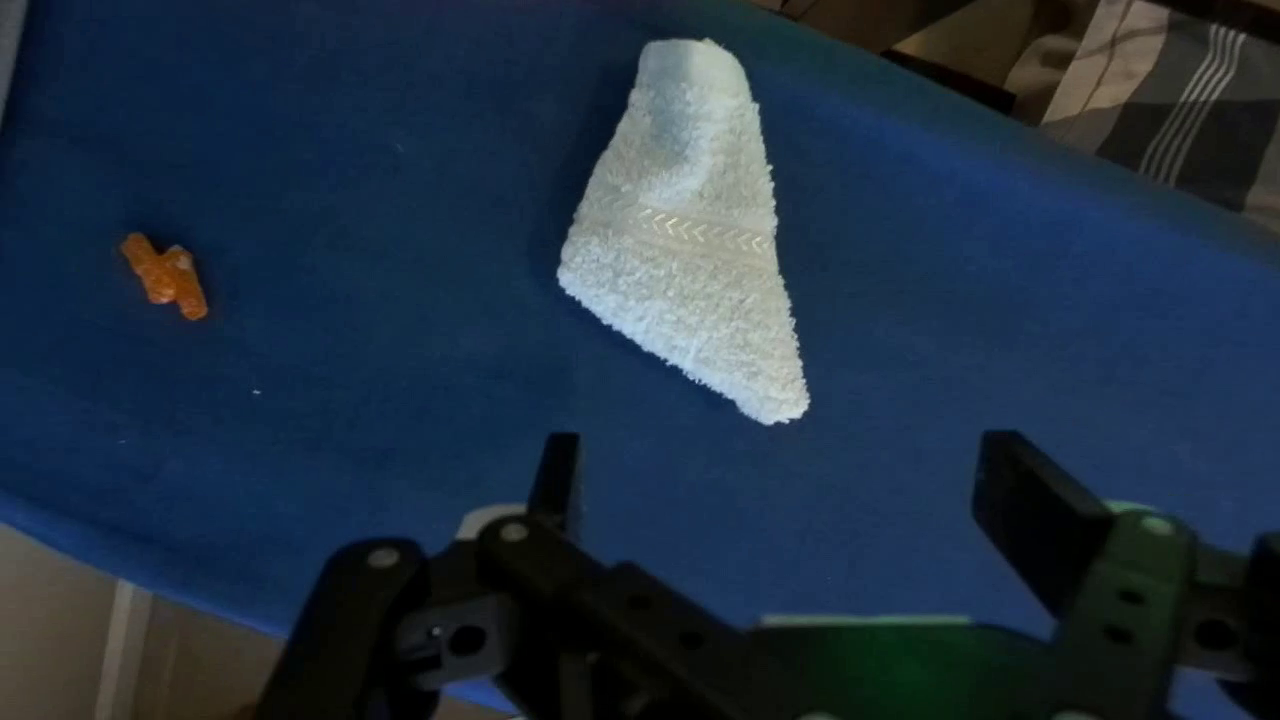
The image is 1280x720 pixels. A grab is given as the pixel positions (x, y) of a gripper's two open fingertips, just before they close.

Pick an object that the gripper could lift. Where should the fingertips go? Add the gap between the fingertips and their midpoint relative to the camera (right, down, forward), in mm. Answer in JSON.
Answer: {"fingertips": [[132, 298], [217, 248]], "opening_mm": 43, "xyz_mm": [-197, -38, 307]}

